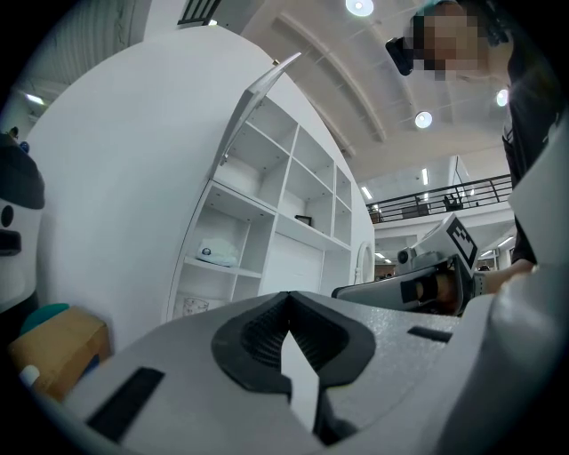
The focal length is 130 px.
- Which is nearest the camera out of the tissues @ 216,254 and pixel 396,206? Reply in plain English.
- The tissues @ 216,254 sits closer.
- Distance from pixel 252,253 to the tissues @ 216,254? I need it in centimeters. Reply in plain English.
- Looks like 21 cm.
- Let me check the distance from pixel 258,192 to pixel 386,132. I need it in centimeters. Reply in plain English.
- 470 cm or so.
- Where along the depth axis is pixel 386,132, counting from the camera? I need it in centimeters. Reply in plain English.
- Close to 298 cm.
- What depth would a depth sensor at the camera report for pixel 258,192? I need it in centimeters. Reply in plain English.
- The camera is 76 cm from pixel 258,192.
